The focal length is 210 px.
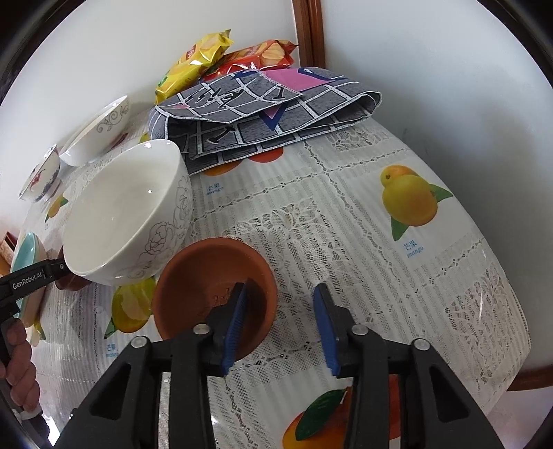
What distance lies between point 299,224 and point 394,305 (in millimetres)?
87

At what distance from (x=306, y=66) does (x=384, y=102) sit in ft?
0.835

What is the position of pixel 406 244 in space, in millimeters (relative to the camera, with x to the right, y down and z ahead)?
(90, 6, 135)

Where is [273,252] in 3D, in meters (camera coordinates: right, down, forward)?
(-0.005, 0.011, 0.144)

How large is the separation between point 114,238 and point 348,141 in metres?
0.245

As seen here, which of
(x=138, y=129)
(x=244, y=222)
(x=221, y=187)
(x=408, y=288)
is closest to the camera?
(x=408, y=288)

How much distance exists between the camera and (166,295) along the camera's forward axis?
0.354 feet

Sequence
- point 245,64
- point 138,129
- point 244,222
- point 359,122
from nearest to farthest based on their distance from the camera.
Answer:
point 244,222 → point 359,122 → point 245,64 → point 138,129

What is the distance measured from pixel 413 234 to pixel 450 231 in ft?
0.128

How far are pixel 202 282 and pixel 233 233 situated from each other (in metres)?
0.046

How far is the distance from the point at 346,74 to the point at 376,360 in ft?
1.720

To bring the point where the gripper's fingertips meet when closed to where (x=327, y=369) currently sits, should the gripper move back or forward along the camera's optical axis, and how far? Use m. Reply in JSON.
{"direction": "back", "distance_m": 0.026}

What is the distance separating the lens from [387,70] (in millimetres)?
260

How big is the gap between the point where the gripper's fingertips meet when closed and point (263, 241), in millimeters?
40

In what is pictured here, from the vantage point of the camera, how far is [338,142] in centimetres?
19.6

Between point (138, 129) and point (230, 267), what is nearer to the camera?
point (230, 267)

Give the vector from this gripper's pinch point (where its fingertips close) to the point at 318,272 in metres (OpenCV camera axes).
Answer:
(0.023, -0.013, 0.004)

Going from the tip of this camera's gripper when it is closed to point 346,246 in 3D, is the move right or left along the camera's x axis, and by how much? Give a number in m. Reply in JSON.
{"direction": "right", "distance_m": 0.044}

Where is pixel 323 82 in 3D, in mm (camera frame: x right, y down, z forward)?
(54, -193, 214)

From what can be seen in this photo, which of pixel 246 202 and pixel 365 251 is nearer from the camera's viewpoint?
pixel 365 251

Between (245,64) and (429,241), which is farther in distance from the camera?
(245,64)

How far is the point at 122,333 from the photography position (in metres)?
0.120

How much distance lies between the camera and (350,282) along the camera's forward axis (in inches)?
5.03

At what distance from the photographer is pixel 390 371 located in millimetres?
61

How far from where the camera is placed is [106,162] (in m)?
0.254

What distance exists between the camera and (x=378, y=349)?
63 mm

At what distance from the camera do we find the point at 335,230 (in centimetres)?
14.8
